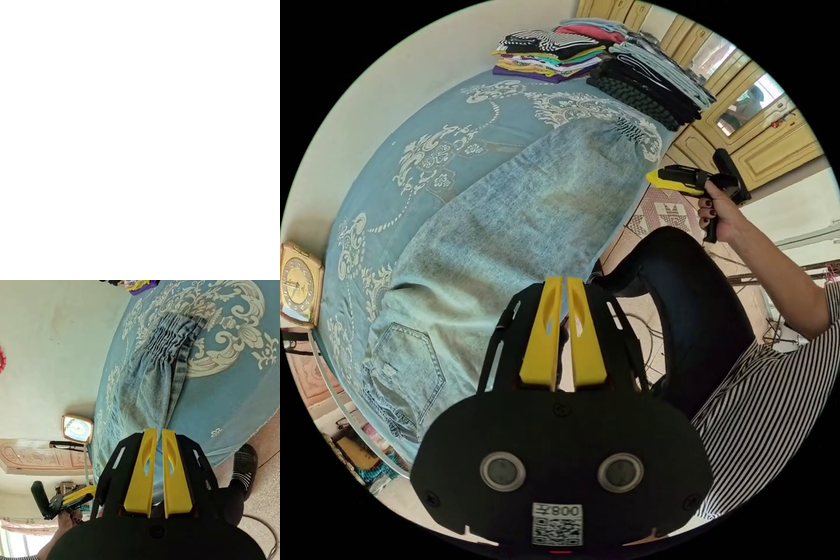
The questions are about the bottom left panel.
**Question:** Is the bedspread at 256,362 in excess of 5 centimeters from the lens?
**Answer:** Yes.

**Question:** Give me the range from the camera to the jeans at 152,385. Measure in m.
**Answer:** 0.215 meters.

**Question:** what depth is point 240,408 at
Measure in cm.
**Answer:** 16.7 centimeters.

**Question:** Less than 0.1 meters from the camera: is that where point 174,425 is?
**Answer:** No.

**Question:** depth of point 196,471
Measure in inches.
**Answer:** 2.8 inches.

